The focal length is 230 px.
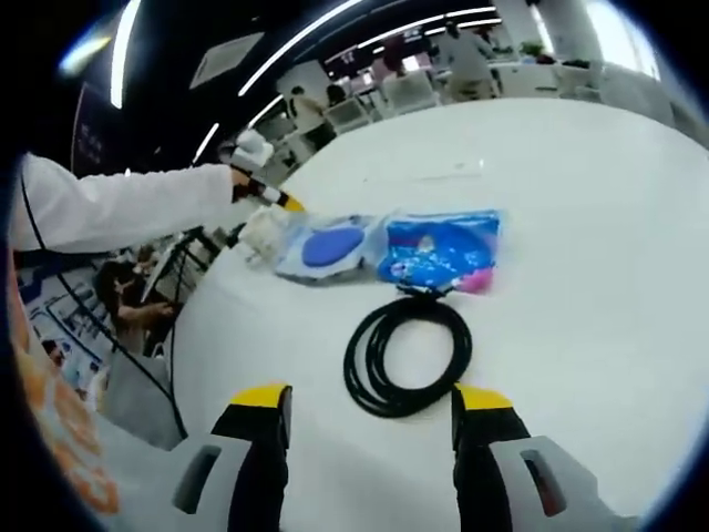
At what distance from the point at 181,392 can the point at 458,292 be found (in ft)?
1.684

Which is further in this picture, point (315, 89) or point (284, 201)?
point (315, 89)

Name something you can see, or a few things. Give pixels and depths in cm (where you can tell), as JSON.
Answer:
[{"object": "coiled black cable", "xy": [407, 355]}, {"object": "blue packet", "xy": [443, 249], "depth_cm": 23.8}]

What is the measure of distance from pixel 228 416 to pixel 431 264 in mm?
218

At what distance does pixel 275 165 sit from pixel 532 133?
4947mm

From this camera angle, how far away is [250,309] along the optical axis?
0.358 meters

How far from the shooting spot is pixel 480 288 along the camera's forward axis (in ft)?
0.654

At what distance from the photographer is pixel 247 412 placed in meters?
0.075

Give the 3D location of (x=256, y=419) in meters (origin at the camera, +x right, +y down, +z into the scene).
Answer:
(-0.043, 0.056, 0.072)

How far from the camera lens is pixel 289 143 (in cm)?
363.9

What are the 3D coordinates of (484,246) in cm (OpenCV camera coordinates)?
(11.4, -2.9, 20.7)

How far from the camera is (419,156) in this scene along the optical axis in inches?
17.37

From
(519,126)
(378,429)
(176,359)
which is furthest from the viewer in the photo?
(176,359)

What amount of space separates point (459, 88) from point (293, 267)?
9.177ft

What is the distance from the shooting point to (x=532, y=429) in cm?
10.5

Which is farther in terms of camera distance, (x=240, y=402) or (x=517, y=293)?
(x=517, y=293)

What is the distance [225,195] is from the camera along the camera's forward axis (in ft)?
1.115

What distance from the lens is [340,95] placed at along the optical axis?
235.7 cm
